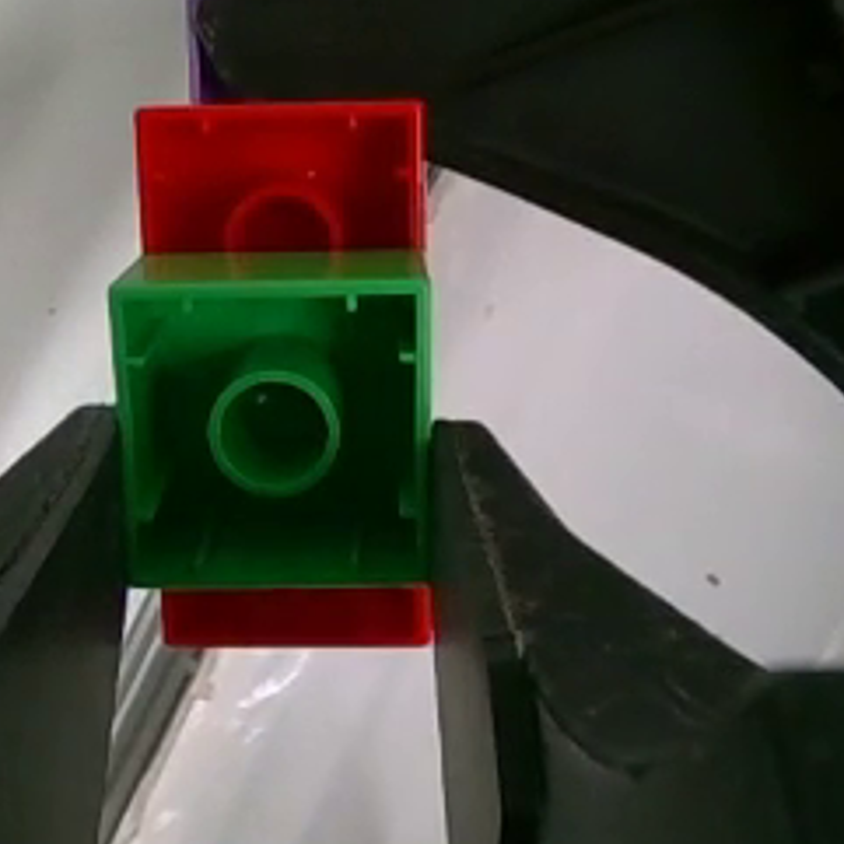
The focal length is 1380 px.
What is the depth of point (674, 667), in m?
0.08
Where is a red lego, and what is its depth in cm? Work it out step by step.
Pixel: (236, 176)
Opposite edges: (141, 179), (422, 175)
Apparent size = sqrt((422 - 141)^2 + (179 - 175)^2) = 281 px
True size: about 3.1 cm
Distance from the camera = focal length * true size / apparent size = 1380 * 3.1 / 281 = 15.2 cm
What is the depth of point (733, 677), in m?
0.08
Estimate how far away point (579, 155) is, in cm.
17.6
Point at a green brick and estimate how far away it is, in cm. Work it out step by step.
Pixel: (267, 369)
Opposite edges: (268, 259), (274, 588)
Apparent size = sqrt((274 - 268)^2 + (588 - 259)^2) = 329 px
True size: about 3.4 cm
Distance from the camera = focal length * true size / apparent size = 1380 * 3.4 / 329 = 14.3 cm
